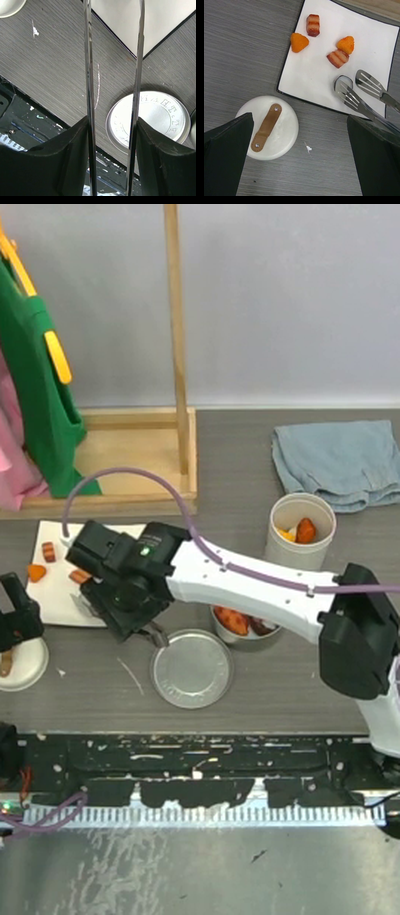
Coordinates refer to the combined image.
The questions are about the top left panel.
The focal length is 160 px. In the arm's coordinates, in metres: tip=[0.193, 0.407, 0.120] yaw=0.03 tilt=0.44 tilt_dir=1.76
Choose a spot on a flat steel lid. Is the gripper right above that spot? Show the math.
Flat steel lid: at (158, 122)
Going straight down, the gripper lands at: (119, 81)
Error right in the image ≈ 0.067 m
Error up in the image ≈ -0.072 m
Image right, in the arm's axes = (cos(yaw), sin(yaw)) = (cos(0.03), sin(0.03)) = (1.000, 0.030)
Image up, in the arm's axes = (-sin(yaw), cos(yaw)) = (-0.030, 1.000)
Move = error right · image right + error up · image up = 0.067 · (1.000, 0.030) + (-0.072) · (-0.030, 1.000) = (0.069, -0.070) m
New position = tip + move = (0.193, 0.407) + (0.069, -0.070) = (0.262, 0.337) m
Distance to move = √(0.069² + (-0.070)²) = 0.098 m
Lined up (within 0.02 m)? 0.098 ≥ 0.02, so no
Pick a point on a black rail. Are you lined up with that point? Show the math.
Black rail: at (11, 122)
Going straight down, the gripper lands at: (119, 81)
Error right in the image ≈ -0.204 m
Error up in the image ≈ -0.086 m
Image right, in the arm's axes = (cos(yaw), sin(yaw)) = (cos(0.03), sin(0.03)) = (1.000, 0.030)
Image up, in the arm's axes = (-sin(yaw), cos(yaw)) = (-0.030, 1.000)
Move = error right · image right + error up · image up = -0.204 · (1.000, 0.030) + (-0.086) · (-0.030, 1.000) = (-0.201, -0.092) m
New position = tip + move = (0.193, 0.407) + (-0.201, -0.092) = (-0.008, 0.315) m
Distance to move = √((-0.201)² + (-0.092)²) = 0.221 m
Lined up (within 0.02 m)? 0.221 ≥ 0.02, so no
